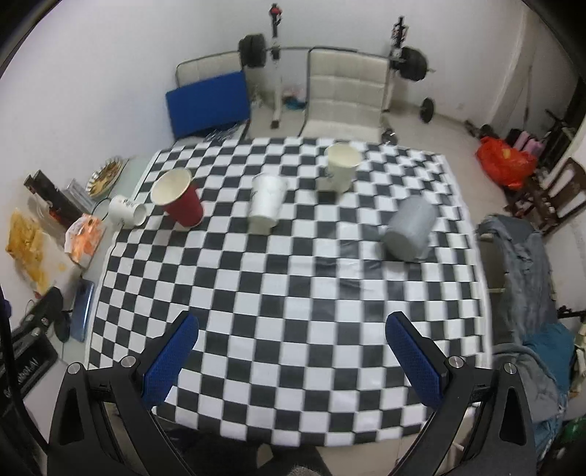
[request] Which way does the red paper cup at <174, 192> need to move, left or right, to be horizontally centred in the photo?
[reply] right
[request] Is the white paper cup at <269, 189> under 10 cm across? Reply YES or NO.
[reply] YES.
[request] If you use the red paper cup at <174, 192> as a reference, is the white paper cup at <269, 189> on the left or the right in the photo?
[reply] right
